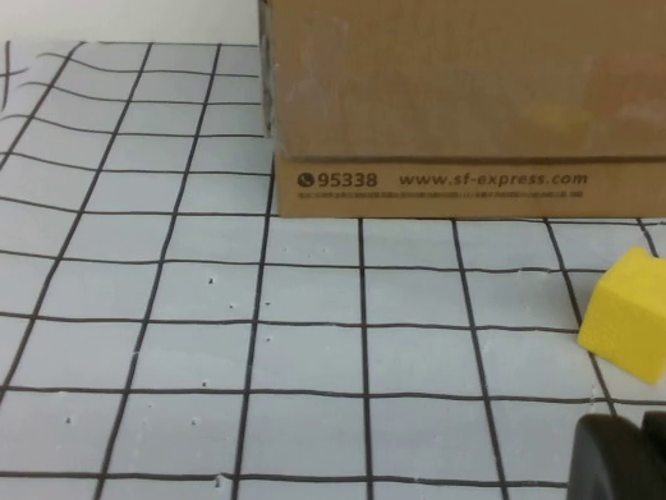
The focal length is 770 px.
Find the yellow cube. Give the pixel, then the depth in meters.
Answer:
(644, 312), 0.312 meters

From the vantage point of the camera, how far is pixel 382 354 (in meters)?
0.337

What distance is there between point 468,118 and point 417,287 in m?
0.084

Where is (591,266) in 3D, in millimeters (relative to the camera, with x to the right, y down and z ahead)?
(129, 8, 387)

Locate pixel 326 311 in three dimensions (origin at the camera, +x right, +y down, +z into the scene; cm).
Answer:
(-0.3, 2.9, 35.9)

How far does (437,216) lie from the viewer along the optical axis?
414 mm

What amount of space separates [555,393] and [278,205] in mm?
171

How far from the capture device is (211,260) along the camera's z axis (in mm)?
387

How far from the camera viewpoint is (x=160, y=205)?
42.2 centimetres

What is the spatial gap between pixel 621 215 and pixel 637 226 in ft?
0.033

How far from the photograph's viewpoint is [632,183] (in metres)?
0.403

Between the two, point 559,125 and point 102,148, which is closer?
point 559,125

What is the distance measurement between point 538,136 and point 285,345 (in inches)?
6.33

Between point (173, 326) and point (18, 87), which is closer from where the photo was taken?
point (173, 326)

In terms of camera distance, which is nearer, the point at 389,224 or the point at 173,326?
the point at 173,326

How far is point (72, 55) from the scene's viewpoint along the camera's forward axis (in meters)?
0.560

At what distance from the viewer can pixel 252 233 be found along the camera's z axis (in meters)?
0.404

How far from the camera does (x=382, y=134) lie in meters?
0.377
